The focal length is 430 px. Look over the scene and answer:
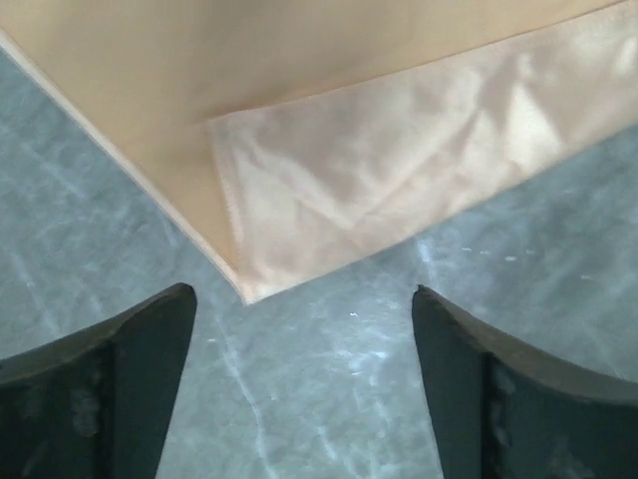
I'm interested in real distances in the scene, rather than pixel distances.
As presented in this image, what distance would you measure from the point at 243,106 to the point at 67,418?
7.37 inches

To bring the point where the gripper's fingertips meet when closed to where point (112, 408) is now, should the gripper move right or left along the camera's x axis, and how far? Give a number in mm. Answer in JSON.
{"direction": "left", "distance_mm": 39}

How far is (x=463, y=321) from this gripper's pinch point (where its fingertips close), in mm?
60

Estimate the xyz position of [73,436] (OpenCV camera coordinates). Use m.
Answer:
(-0.045, 0.036, 0.078)

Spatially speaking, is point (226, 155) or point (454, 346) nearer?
point (454, 346)

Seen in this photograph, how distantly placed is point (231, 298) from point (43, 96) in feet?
0.508

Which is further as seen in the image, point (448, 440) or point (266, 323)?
point (266, 323)

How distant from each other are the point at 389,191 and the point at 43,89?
0.656 feet

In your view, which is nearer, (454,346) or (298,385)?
(454,346)

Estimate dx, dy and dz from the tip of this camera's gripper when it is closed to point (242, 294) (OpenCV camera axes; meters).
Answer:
(-0.040, 0.015, 0.110)

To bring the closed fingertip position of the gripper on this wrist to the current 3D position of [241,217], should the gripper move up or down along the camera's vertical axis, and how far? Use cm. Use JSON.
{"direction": "up", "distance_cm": 3.1}

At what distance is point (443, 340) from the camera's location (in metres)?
0.116

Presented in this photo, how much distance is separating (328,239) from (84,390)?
175 mm

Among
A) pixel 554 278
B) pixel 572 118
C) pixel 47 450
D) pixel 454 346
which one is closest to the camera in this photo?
pixel 47 450

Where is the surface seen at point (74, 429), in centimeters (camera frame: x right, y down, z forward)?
(-4.5, 3.5, 7.9)

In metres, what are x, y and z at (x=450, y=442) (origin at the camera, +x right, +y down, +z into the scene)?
(0.034, 0.053, 0.111)

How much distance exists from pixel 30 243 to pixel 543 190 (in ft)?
0.986

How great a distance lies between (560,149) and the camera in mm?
226

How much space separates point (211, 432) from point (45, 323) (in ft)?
0.421

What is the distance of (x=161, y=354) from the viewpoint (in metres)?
0.123

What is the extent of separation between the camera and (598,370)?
255 millimetres

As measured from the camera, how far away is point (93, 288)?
264 millimetres

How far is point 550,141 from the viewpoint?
0.739 feet

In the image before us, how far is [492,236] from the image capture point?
240 millimetres

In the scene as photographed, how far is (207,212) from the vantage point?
24.8cm

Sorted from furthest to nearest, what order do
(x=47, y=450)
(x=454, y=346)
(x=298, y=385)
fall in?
(x=298, y=385)
(x=454, y=346)
(x=47, y=450)

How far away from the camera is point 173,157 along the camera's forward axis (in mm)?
241
